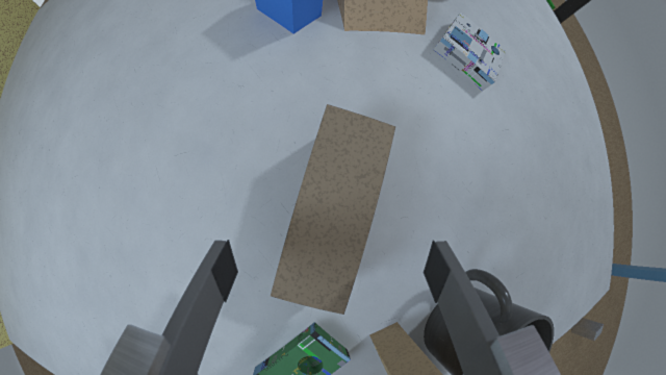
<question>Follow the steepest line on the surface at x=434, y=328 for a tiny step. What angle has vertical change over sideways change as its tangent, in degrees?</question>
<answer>90</answer>
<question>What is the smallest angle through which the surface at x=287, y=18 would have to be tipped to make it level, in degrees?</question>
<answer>90</answer>
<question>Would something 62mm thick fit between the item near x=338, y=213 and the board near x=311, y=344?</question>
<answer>no</answer>
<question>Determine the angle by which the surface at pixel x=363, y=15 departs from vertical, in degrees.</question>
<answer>43</answer>
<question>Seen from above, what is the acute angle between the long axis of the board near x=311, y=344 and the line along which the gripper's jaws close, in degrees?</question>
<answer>43</answer>
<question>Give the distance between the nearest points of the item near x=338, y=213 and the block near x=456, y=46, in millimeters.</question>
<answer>153</answer>
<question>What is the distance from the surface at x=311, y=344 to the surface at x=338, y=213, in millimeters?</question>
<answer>124</answer>
